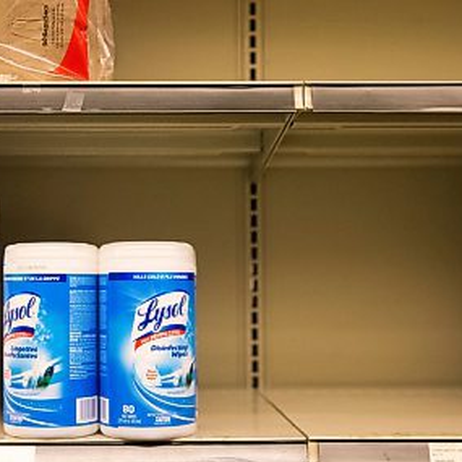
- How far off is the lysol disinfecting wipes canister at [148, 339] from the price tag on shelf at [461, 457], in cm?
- 35.6 cm
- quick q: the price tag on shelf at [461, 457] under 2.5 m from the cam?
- yes
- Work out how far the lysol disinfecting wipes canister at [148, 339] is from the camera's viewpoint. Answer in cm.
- 125.8 cm
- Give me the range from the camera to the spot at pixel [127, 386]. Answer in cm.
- 126.1 cm
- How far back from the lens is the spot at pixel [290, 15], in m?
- 1.661 m
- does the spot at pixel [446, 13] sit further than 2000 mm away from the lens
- no
